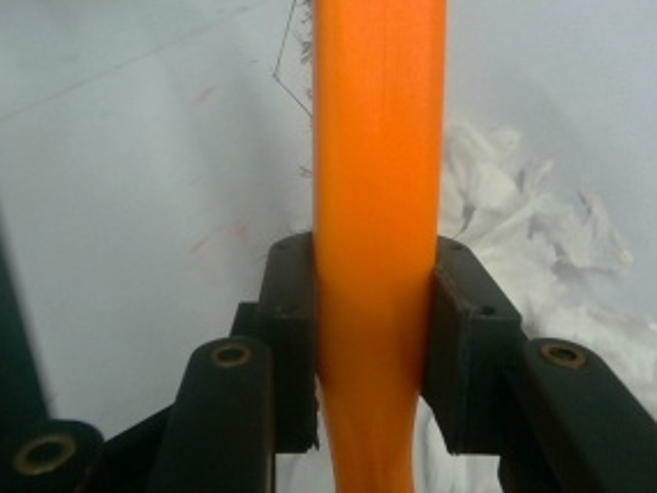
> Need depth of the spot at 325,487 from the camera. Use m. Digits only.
0.199
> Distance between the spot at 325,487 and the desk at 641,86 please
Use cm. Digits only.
23.2
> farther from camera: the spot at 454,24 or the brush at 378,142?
spot at 454,24
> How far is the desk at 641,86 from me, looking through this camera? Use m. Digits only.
0.240
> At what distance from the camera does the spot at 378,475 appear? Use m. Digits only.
0.097
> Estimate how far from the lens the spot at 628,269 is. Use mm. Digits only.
216
